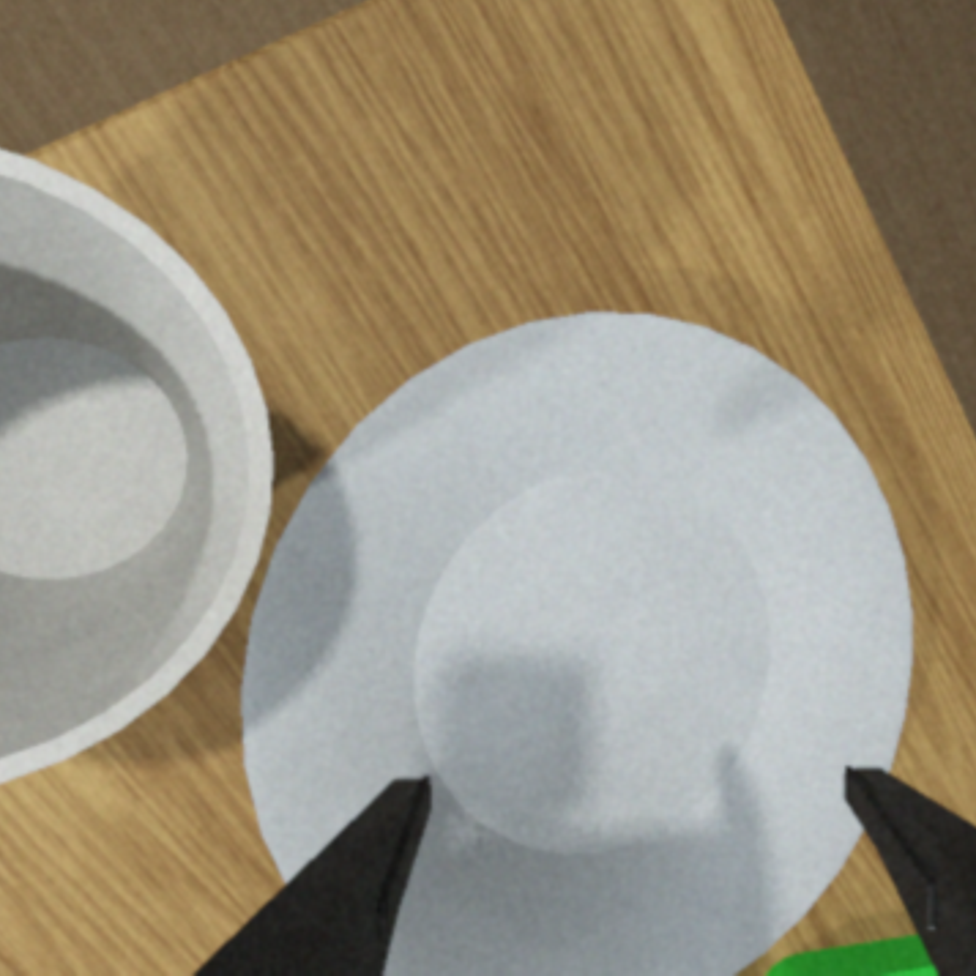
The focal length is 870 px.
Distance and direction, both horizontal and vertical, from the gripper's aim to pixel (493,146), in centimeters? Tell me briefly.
3.1 centimetres to the left and 12.5 centimetres up should do it.
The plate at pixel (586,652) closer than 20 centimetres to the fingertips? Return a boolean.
true
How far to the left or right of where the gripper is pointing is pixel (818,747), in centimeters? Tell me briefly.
Maybe 6.3 centimetres to the right.
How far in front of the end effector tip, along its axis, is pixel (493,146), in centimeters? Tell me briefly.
Still 10.4 centimetres.
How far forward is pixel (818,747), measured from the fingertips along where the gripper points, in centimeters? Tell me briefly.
Pixel (818,747): 11.3 centimetres.
